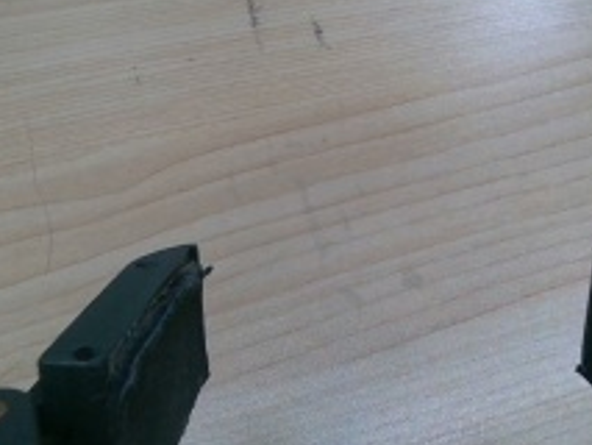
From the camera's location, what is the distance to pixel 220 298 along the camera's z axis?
16.2cm

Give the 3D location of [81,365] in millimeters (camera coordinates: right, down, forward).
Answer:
(-24, 16, 68)

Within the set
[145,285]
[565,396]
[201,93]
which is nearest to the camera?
[145,285]

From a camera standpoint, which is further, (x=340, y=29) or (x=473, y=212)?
(x=340, y=29)

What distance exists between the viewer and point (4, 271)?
17.1 cm

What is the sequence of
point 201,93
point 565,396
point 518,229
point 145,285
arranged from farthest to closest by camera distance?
1. point 201,93
2. point 518,229
3. point 565,396
4. point 145,285

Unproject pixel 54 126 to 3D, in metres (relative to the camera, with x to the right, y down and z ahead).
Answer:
(-0.078, -0.031, 0.202)

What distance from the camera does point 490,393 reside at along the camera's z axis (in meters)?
0.141

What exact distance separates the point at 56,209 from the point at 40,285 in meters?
0.025

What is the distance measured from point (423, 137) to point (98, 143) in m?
0.103

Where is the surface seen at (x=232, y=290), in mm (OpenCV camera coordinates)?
(-17, 18, 163)

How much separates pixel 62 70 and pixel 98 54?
0.014 metres

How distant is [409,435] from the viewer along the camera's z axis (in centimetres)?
13.7

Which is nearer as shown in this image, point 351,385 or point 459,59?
point 351,385

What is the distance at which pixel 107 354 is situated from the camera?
69mm

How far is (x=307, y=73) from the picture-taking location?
20.8 centimetres

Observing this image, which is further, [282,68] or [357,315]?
[282,68]

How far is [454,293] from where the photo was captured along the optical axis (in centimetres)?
15.7

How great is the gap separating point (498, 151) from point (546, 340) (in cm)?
6.3

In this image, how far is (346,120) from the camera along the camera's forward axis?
0.195 metres

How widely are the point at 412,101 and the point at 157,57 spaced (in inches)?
3.57

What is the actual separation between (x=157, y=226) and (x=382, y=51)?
0.327 feet

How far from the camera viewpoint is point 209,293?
0.163 m
